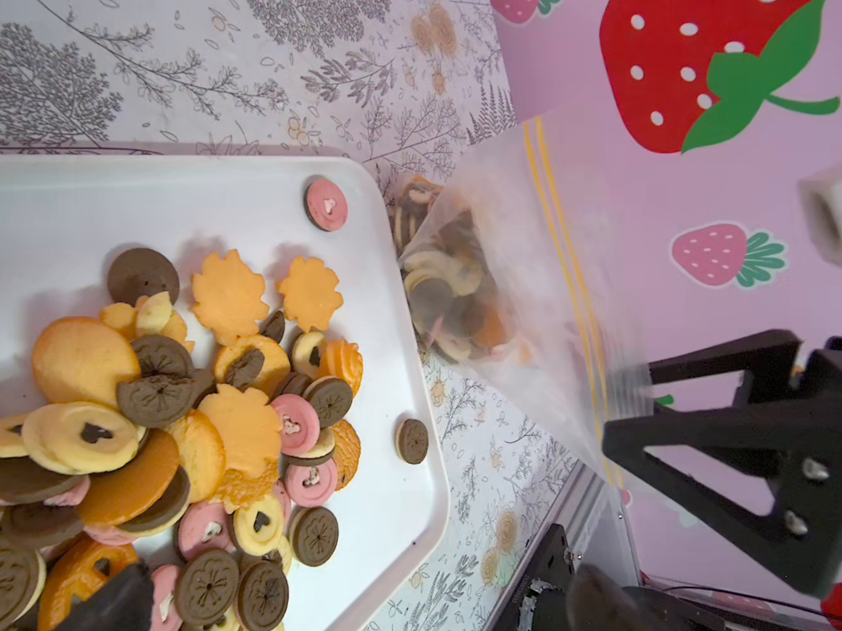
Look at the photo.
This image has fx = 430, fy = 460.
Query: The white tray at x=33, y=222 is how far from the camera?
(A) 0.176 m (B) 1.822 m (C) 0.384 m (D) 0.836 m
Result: (A)
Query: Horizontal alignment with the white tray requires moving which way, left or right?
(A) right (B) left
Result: (B)
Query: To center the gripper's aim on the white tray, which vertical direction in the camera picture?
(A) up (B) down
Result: (A)
